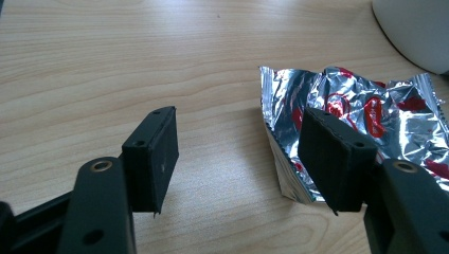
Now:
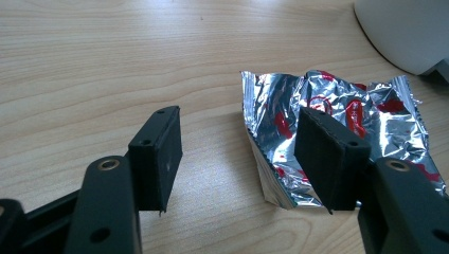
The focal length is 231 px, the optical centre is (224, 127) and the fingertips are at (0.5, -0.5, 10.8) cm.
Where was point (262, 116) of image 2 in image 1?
[280, 111]
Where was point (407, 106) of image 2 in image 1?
[429, 104]
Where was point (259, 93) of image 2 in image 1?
[278, 88]
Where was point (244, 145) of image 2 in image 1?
[261, 140]
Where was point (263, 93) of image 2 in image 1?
[281, 89]
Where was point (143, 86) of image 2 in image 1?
[162, 80]
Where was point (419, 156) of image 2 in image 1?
[442, 155]
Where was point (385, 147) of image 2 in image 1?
[405, 146]
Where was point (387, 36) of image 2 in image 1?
[407, 34]
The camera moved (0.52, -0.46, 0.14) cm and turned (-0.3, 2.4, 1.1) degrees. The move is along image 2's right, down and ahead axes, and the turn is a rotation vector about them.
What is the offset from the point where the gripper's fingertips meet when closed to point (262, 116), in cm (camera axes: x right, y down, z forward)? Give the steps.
Match in image 1: (280, 111)
Lens distortion: small
With the camera's turn undone = (280, 111) rotated by (0.3, -2.4, -1.1) degrees = (270, 109)
Shift in x = 270 - 262 = 8 px, too small to triangulate
Depth: about 14.8 cm
Right of the camera = (x - centre x) * depth / focal length = (262 - 224) * 14.8 / 231 = 2.4 cm
Down from the camera = (y - centre y) * depth / focal length = (116 - 127) * 14.8 / 231 = -0.7 cm
Offset = (right, down, depth) - fingertips = (2.4, -0.7, 14.8) - (0.5, -0.5, 10.8) = (1.9, -0.2, 4.0) cm
Between the fingers? no
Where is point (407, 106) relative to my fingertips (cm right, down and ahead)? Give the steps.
Match in image 1: (429, 104)
Lens distortion: small
With the camera's turn undone = (429, 104) rotated by (0.3, -2.4, -1.1) degrees = (412, 100)
Shift in y = 100 - 106 = -6 px, too small to triangulate
Depth: about 18.0 cm
Right of the camera = (x - centre x) * depth / focal length = (407 - 224) * 18.0 / 231 = 14.3 cm
Down from the camera = (y - centre y) * depth / focal length = (106 - 127) * 18.0 / 231 = -1.6 cm
Offset = (right, down, depth) - fingertips = (14.3, -1.6, 18.0) - (0.5, -0.5, 10.8) = (13.8, -1.1, 7.2) cm
Between the fingers? no
